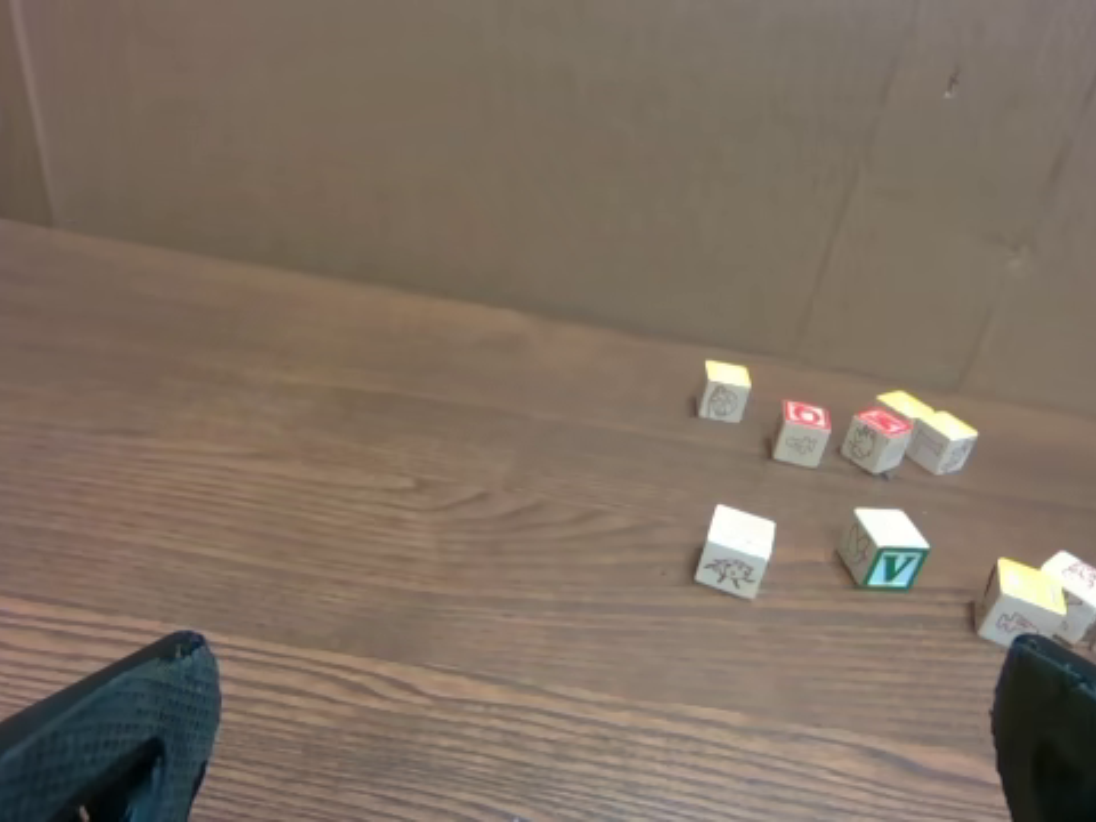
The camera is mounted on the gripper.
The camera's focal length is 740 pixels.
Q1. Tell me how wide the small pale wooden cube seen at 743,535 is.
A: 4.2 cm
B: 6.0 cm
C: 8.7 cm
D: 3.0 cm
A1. D

